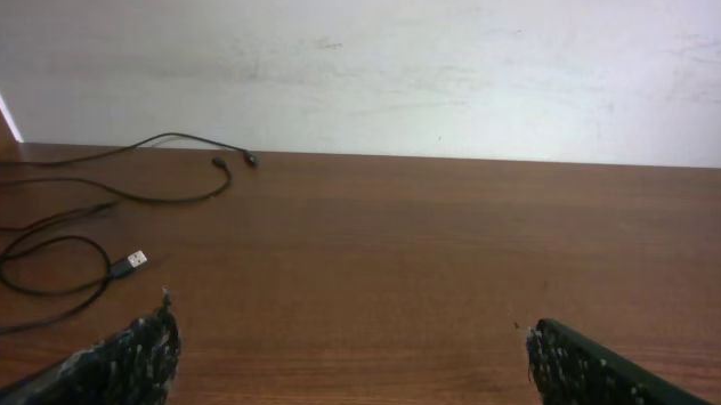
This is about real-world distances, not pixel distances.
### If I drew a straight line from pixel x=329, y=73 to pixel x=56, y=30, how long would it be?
The segment joining pixel x=329, y=73 and pixel x=56, y=30 has a length of 40.1 centimeters.

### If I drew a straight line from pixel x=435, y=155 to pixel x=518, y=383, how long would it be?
The segment joining pixel x=435, y=155 and pixel x=518, y=383 has a length of 42.3 centimeters.

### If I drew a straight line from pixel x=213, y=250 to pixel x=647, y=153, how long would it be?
The segment joining pixel x=213, y=250 and pixel x=647, y=153 has a length of 70.3 centimeters.

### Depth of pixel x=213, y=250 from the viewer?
Pixel x=213, y=250 is at a depth of 38.9 centimeters.

